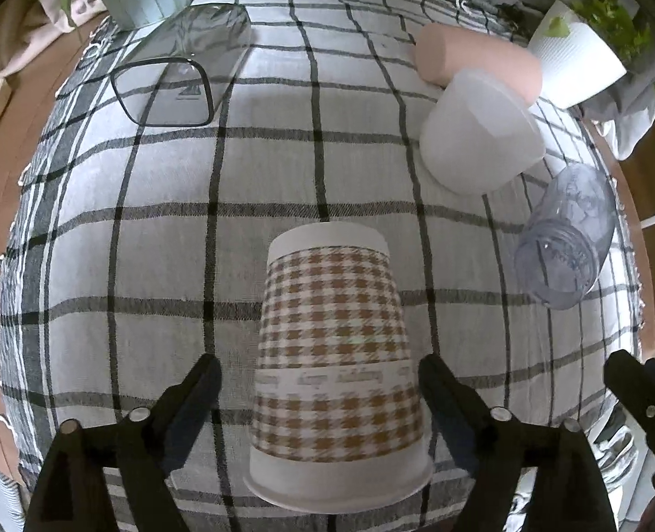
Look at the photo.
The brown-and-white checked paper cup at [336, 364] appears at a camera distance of seventy-eight millimetres.
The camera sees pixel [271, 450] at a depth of seventy-one millimetres.
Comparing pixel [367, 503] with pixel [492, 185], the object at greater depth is pixel [492, 185].
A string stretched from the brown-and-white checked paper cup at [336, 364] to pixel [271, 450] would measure thirty-four millimetres.
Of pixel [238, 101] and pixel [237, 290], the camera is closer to pixel [237, 290].
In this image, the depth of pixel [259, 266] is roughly one hundred thirty-nine millimetres.
